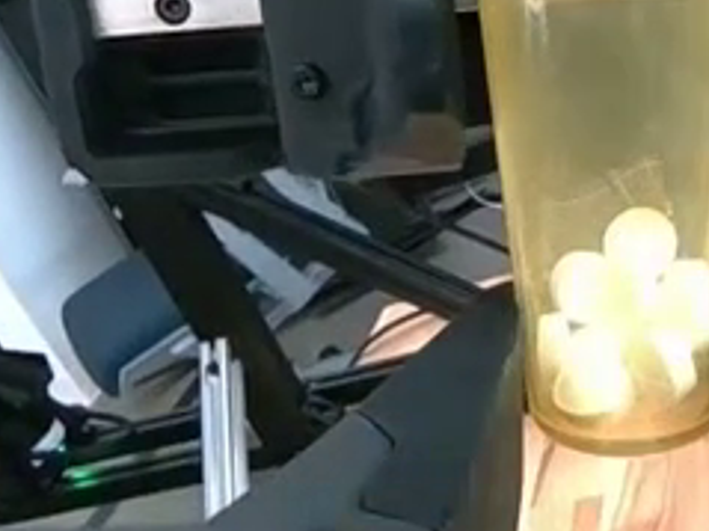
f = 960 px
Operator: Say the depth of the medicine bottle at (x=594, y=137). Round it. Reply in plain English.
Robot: From where the picture was taken, the medicine bottle at (x=594, y=137) is about 9 cm away.
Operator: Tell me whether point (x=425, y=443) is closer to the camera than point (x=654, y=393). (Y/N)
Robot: Y.
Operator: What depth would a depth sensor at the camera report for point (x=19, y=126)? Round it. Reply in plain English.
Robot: Along the camera's viewing axis, point (x=19, y=126) is 311 cm out.
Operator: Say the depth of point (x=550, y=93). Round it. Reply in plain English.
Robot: Point (x=550, y=93) sits 9 cm from the camera.
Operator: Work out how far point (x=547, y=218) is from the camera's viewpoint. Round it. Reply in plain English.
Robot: The z-distance from the camera to point (x=547, y=218) is 9 cm.
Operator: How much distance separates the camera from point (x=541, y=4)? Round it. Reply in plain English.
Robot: The scene depth at point (x=541, y=4) is 8 cm.
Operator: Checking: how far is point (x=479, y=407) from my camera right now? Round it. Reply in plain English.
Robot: From the look of it, point (x=479, y=407) is 8 cm from the camera.
